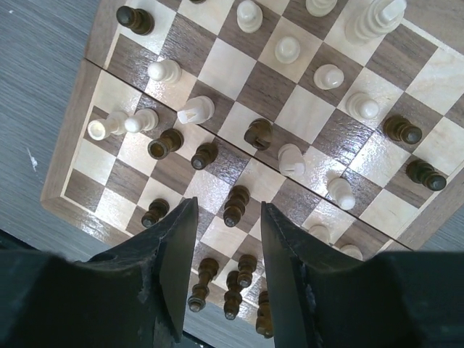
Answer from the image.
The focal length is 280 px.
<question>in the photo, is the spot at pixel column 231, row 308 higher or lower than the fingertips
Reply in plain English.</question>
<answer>In the photo, the spot at pixel column 231, row 308 appears lower than the fingertips.</answer>
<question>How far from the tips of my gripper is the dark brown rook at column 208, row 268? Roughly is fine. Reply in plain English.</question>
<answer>Measured from the fingertips, the dark brown rook at column 208, row 268 is 11cm away.</answer>
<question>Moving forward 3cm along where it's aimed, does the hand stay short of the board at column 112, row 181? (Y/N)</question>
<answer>Y</answer>
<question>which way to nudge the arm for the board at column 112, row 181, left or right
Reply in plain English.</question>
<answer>To reach the board at column 112, row 181, the hand has to go left.</answer>
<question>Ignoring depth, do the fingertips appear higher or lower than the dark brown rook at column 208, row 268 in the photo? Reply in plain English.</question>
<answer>The fingertips are higher in the photo.</answer>
